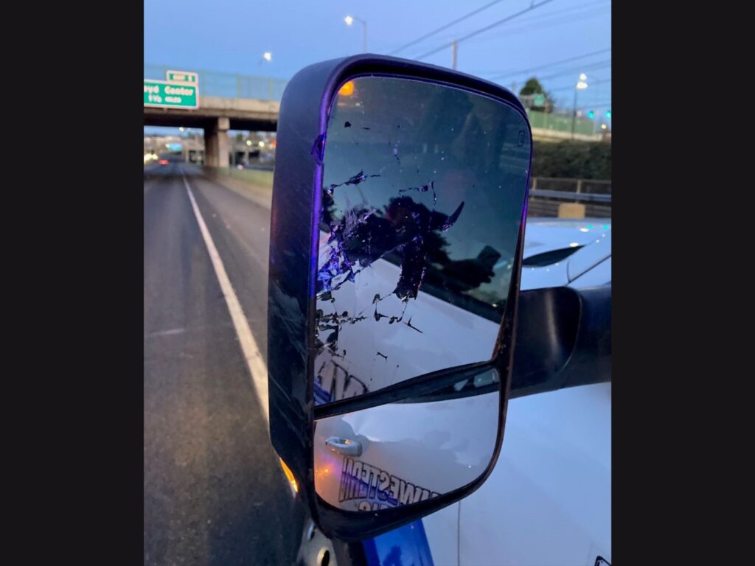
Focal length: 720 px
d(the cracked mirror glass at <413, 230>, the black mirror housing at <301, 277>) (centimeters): 14.0
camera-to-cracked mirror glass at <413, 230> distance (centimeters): 57.3
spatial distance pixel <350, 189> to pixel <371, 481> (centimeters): 23.9
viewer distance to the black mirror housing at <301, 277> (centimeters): 46.3
